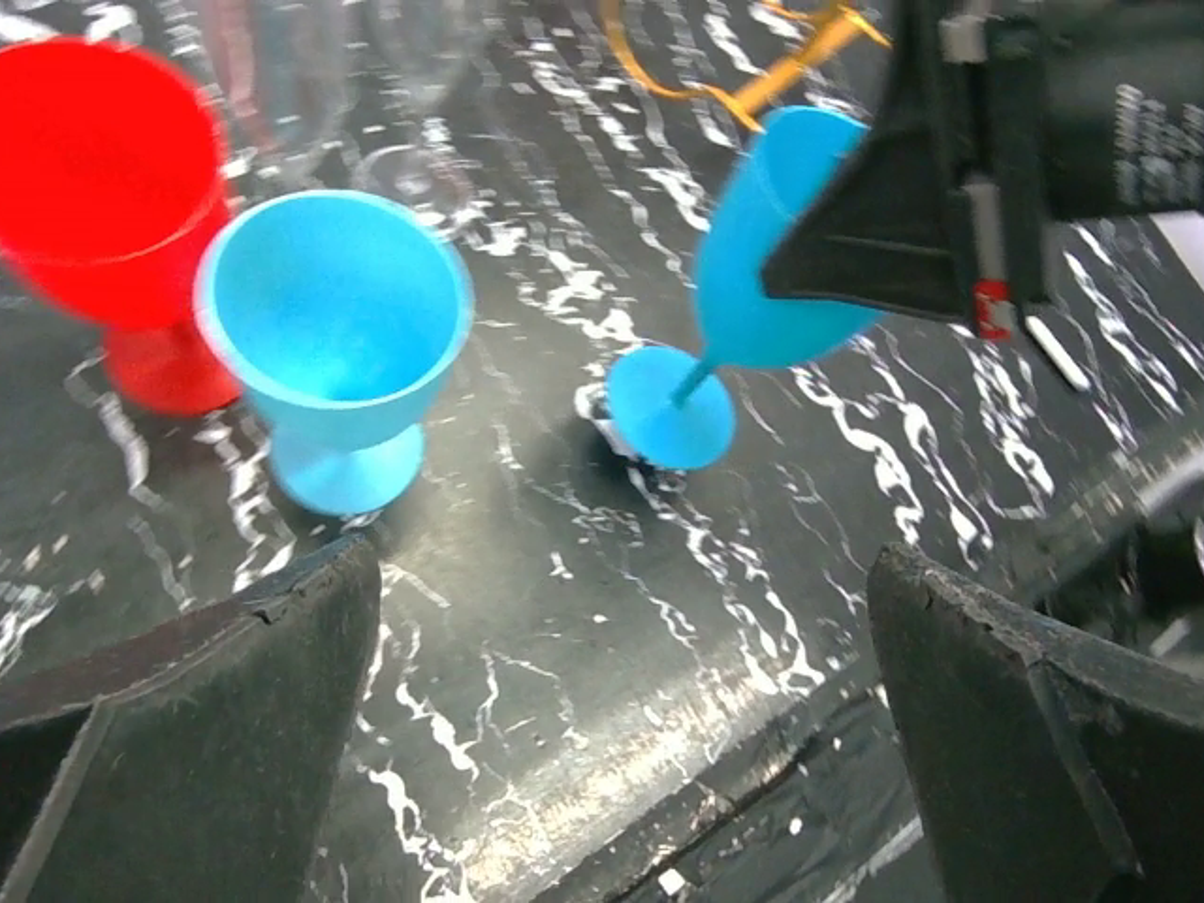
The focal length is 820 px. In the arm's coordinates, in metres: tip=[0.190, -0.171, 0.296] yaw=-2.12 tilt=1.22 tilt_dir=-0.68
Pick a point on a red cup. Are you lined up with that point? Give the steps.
Red cup: pixel (70, 136)
Where the gripper would land if it went straight down: (449, 665)
Offset right in the picture ≈ -0.163 m
Offset up in the picture ≈ 0.175 m
Picture right, in the arm's axes = (cos(yaw), sin(yaw)) = (cos(-2.12), sin(-2.12)) = (-0.522, -0.853)
Picture up, in the arm's axes = (-sin(yaw), cos(yaw)) = (0.853, -0.522)
Move = offset right × picture right + offset up × picture up = -0.163 × (-0.522, -0.853) + 0.175 × (0.853, -0.522) = (0.234, 0.048) m
New position = tip + move = (0.190, -0.171) + (0.234, 0.048) = (0.424, -0.123) m
Distance to move = √(0.234² + 0.048²) = 0.239 m
Lined up (within 0.02 m)? 0.239 ≥ 0.02, so no
